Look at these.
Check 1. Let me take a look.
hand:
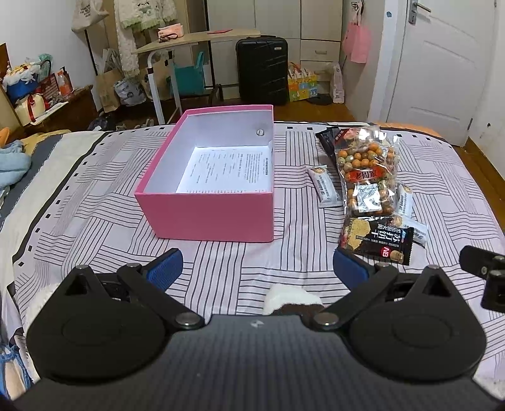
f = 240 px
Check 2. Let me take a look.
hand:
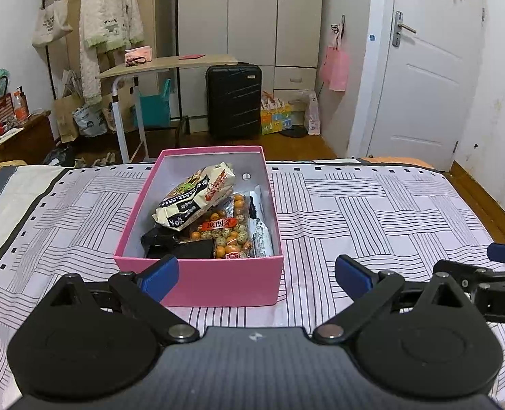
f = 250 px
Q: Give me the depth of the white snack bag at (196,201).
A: Approximately 0.368 m.
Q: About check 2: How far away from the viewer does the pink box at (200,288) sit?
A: 0.294 m, roughly.
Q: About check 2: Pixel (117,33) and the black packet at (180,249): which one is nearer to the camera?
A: The black packet at (180,249) is in front.
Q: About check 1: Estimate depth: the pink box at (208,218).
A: 0.329 m, roughly.
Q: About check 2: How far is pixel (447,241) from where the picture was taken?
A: Looks like 0.411 m.
